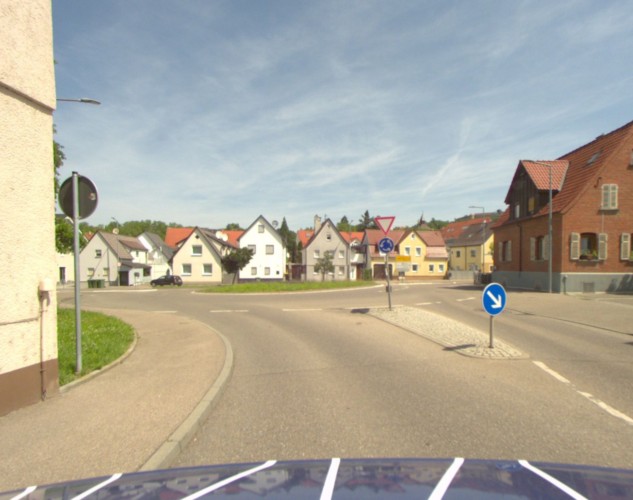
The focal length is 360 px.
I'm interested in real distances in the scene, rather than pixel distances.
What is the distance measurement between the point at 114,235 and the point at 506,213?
48.5 metres

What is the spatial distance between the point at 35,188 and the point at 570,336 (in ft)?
38.2

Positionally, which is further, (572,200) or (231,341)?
(572,200)

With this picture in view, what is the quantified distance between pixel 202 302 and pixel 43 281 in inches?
611

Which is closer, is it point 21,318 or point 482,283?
point 21,318

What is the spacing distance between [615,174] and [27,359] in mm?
26046

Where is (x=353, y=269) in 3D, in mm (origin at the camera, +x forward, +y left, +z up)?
(51490, -5356, -2942)

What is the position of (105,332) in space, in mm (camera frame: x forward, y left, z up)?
(8961, 5046, -2018)

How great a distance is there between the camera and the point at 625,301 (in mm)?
17461

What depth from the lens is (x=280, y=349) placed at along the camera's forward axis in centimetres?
797

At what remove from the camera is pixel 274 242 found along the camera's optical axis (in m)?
49.5

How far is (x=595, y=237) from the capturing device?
65.4 ft

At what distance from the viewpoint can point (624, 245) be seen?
19629 millimetres

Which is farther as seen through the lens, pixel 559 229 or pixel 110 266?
pixel 110 266

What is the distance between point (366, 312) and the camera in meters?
14.3

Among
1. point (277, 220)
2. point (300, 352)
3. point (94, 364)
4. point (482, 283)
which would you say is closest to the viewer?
point (94, 364)

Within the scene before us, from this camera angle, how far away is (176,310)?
16494 mm

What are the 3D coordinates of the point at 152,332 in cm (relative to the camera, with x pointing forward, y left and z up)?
(1005, 443, -228)

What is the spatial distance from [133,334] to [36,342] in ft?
19.3

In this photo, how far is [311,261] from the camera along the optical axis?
50050mm

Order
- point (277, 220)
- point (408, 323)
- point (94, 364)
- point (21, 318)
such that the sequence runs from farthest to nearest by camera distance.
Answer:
point (277, 220) → point (408, 323) → point (94, 364) → point (21, 318)

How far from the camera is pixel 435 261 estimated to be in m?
54.2

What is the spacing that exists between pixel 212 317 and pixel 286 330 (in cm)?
461
